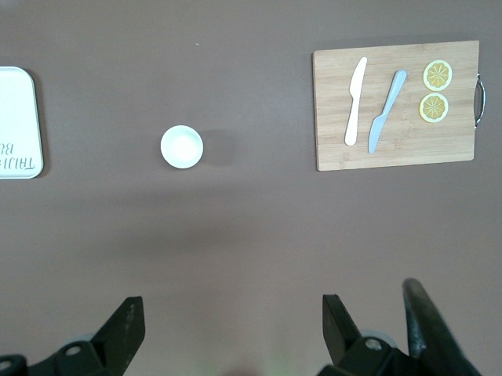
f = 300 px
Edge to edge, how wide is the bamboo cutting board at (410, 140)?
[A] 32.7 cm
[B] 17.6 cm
[A]
